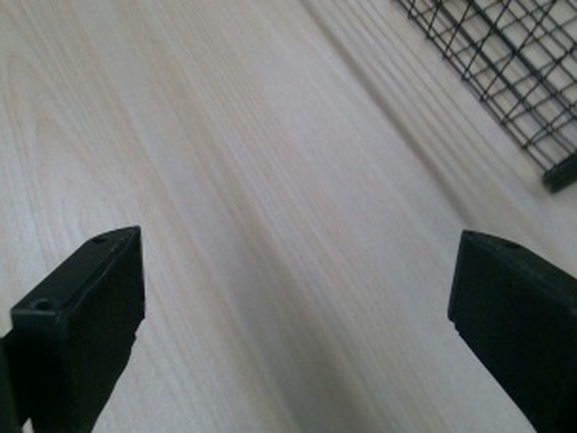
> From this vantage point, how far off is the spot at pixel (98, 31) in mm?
201 millimetres.
> What's the camera depth reading for the spot at pixel (480, 71) in mm?
189 millimetres.
> Compute the depth of the spot at pixel (334, 206) in camera coordinates. (in mm)
172 millimetres.
> depth from camera for the spot at pixel (486, 222)
(in mm)
170 millimetres.
> Can you estimate how far the spot at pixel (98, 31) is from the spot at pixel (486, 222) in mm?
200 millimetres.
> what depth is the spot at pixel (141, 153) at
(in mm)
180 millimetres.
